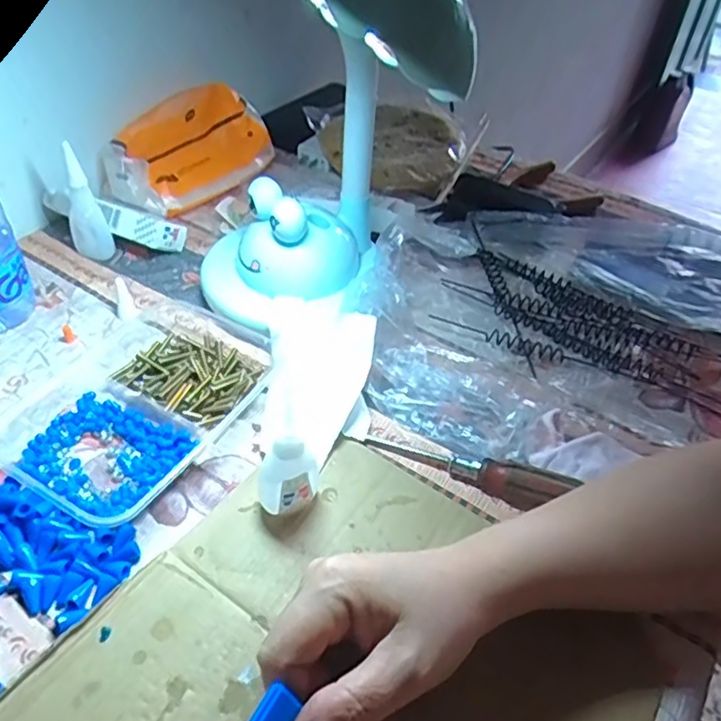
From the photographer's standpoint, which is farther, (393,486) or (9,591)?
(393,486)

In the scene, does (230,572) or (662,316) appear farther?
(662,316)

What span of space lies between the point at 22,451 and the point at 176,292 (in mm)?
182

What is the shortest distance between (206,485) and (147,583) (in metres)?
0.068

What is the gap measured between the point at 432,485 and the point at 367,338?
0.105 metres

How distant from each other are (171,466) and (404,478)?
0.464ft

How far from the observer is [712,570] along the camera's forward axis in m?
0.317

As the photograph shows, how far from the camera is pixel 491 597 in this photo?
0.287 m

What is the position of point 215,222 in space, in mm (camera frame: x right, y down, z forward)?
(-136, -129, 602)

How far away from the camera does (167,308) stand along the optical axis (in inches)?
19.67

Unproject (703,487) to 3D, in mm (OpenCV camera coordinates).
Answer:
(171, 64, 322)

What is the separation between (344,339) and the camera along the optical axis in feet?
1.424

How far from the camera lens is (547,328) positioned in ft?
1.689

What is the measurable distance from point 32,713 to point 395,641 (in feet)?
0.558

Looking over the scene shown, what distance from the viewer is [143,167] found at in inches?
23.50

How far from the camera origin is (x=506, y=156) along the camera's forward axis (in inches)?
29.98

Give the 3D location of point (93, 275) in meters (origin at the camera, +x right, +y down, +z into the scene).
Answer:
(-0.223, -0.071, 0.539)

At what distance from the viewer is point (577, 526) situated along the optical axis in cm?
31.9

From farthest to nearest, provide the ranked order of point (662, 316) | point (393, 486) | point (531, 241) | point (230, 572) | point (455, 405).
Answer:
1. point (531, 241)
2. point (662, 316)
3. point (455, 405)
4. point (393, 486)
5. point (230, 572)

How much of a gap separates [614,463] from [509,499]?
0.248 feet

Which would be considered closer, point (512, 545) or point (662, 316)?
point (512, 545)

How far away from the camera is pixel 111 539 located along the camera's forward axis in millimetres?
353

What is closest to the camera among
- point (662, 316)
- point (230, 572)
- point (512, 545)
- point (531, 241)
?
point (512, 545)
